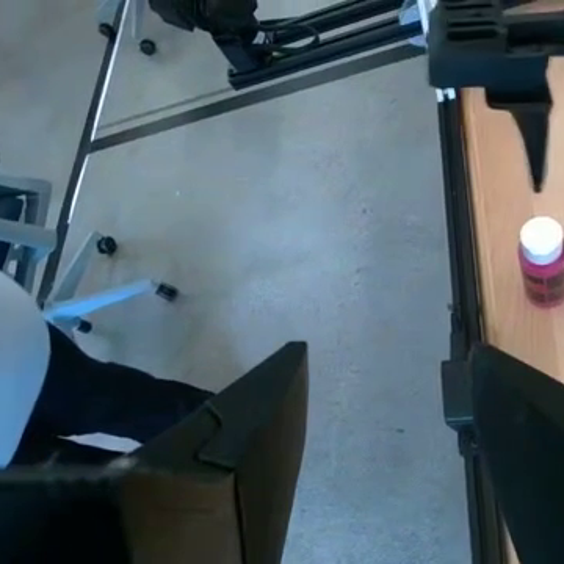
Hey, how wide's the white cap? 0.027 metres
